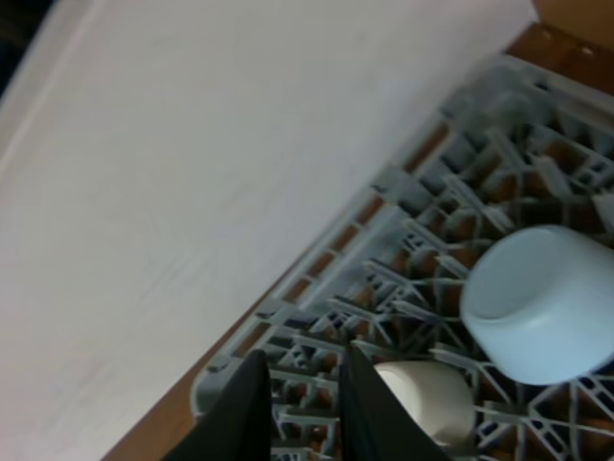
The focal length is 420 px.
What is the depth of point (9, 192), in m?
0.390
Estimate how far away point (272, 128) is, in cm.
44.3
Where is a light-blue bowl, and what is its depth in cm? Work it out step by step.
Pixel: (551, 303)
Edge pixels: (500, 371), (597, 242)
Span in the image = √((597 − 500)² + (371 − 242)²) = 161 px
True span ≈ 11.0 cm
Distance from the camera = focal length × true span / span in the image = 420 × 11.0 / 161 = 28.7 cm
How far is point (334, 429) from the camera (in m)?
0.452
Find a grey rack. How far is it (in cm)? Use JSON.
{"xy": [429, 245], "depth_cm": 44.0}
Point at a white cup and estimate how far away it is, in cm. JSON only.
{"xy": [429, 402], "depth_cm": 30.6}
